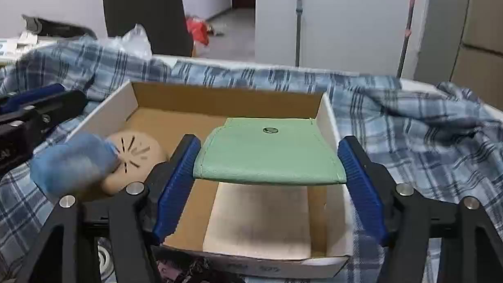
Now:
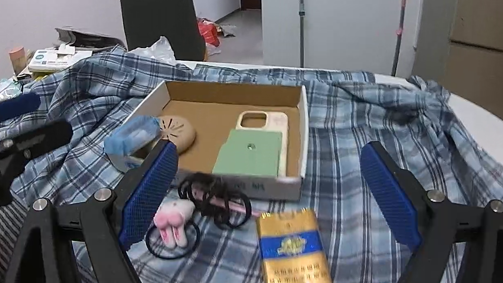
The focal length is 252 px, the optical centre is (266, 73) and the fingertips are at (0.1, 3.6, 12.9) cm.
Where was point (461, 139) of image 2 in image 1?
out of view
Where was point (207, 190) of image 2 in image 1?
[184, 271]
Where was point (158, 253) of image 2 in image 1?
out of view
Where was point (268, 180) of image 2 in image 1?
[287, 262]
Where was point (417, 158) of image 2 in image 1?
[476, 192]
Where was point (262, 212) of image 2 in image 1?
out of view
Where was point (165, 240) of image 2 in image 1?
out of view
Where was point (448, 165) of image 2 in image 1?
out of view
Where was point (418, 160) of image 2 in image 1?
[479, 195]
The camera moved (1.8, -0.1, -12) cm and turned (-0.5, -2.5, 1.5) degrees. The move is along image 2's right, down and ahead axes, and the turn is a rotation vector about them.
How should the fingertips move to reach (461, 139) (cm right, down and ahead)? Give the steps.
Same point in image 1: out of view, so can't triangulate
Depth by eye: about 23.5 cm
Right of the camera: about 24.2 cm
Down from the camera: about 8.1 cm
Offset = (right, down, depth) - fingertips = (24.2, 8.1, 23.5) - (0.1, 3.6, 12.9) = (24.1, 4.5, 10.6) cm
Between the fingers? no
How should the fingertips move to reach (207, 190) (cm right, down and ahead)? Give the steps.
Same point in image 1: (184, 271)
Lens distortion: too large to triangulate
Depth by eye: about 22.3 cm
Right of the camera: about -5.8 cm
Down from the camera: about 11.4 cm
Offset = (right, down, depth) - fingertips = (-5.8, 11.4, 22.3) - (0.1, 3.6, 12.9) = (-5.9, 7.8, 9.4) cm
Between the fingers? no
